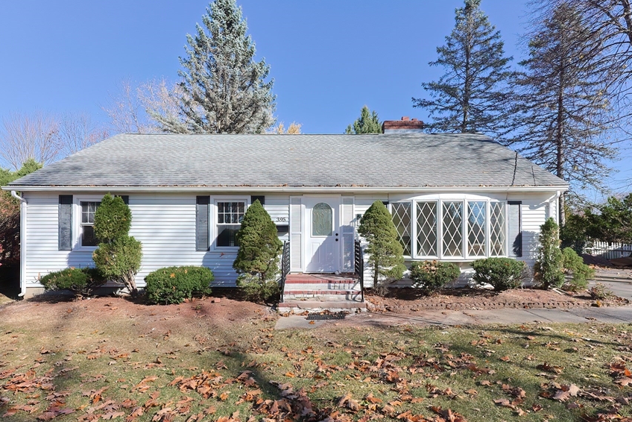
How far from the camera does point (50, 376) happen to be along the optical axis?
445cm

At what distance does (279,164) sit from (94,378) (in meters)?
7.89

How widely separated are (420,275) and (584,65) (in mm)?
6881

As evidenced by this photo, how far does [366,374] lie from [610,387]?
2.66 meters

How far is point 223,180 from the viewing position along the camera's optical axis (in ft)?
32.9

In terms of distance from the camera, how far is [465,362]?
490 centimetres

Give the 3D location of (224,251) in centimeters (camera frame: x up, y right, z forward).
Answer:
(-114, -257, 992)

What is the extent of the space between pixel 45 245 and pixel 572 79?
14965mm

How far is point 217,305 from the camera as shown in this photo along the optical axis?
856 centimetres

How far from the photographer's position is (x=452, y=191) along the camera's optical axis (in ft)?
32.8

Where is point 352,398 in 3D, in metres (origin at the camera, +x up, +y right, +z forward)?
(-2.02, 0.39, 3.87)

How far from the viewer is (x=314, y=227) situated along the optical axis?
10.2m

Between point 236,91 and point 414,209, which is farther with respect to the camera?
point 236,91

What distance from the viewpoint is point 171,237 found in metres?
9.88

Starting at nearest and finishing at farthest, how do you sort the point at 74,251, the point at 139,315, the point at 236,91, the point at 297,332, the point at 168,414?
the point at 168,414 → the point at 297,332 → the point at 139,315 → the point at 74,251 → the point at 236,91

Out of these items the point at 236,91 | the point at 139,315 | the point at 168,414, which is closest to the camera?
the point at 168,414

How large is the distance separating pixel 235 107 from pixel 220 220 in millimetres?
15406

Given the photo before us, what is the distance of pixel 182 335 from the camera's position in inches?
248

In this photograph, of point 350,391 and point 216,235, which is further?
point 216,235

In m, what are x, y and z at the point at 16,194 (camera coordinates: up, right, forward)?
(0.45, -7.99, 9.25)

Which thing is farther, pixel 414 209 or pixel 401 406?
pixel 414 209

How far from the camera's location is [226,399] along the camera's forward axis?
3.87 m

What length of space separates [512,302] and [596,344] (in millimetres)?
3231
